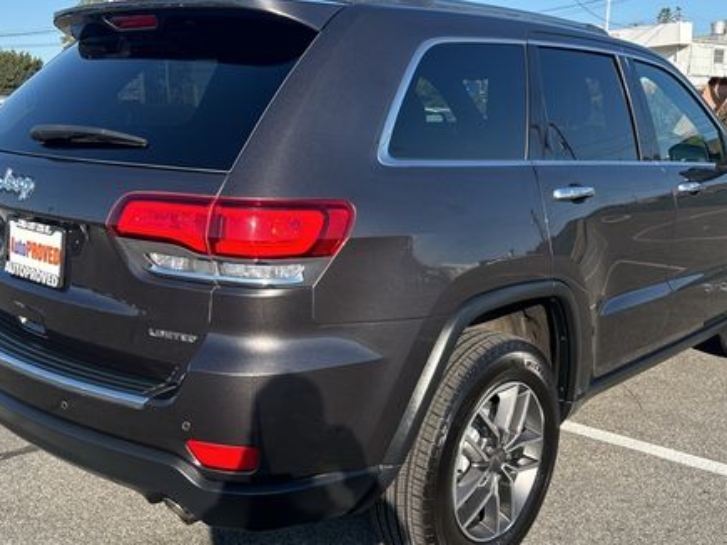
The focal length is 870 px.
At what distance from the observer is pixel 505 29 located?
312 centimetres

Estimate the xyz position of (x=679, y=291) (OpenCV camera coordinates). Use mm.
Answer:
(1468, 89, 3967)

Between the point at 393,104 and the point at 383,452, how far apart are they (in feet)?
3.30

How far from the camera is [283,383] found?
223 centimetres

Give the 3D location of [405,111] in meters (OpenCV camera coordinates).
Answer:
(0.13, -0.48, 2.61)

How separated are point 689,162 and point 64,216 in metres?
2.89

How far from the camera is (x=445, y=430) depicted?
262cm

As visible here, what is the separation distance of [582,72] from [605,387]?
4.21 feet

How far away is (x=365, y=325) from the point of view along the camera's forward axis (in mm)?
2350

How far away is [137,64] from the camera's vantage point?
9.37 feet

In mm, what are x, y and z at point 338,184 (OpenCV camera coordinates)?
(-66, -233, 2336)

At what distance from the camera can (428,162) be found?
261 centimetres

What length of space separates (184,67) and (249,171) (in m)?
0.62

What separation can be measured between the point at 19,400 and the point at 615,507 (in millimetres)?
2214

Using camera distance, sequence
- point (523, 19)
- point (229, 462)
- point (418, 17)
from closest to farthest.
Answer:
point (229, 462) → point (418, 17) → point (523, 19)

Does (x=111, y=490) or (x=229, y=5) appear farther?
(x=111, y=490)

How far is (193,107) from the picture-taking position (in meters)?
2.58

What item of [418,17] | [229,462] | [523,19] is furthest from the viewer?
[523,19]

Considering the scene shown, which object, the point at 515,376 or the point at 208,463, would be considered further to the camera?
the point at 515,376

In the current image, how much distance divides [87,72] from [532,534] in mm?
2268

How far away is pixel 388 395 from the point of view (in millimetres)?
2432

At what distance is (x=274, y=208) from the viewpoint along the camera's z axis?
2229mm

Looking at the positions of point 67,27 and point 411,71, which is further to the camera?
point 67,27
